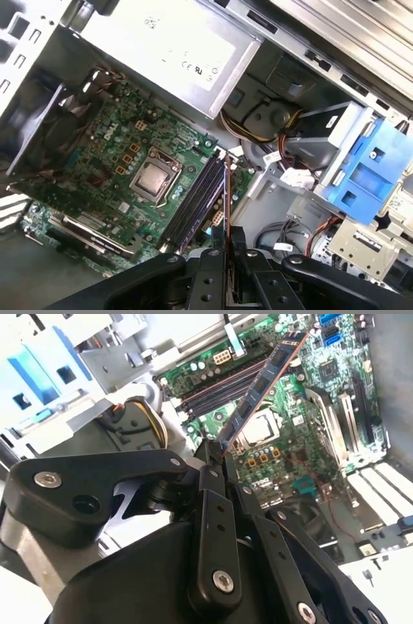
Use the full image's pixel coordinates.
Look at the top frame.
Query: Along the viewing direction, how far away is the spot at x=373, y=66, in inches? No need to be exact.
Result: 8 inches.
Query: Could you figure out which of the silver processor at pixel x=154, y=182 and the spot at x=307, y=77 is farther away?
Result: The silver processor at pixel x=154, y=182.
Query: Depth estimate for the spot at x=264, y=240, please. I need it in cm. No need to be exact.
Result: 39 centimeters.
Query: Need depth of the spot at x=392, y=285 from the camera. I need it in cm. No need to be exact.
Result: 25 centimeters.
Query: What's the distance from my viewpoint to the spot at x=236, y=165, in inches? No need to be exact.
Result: 14 inches.
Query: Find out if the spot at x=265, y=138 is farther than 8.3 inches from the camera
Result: Yes.
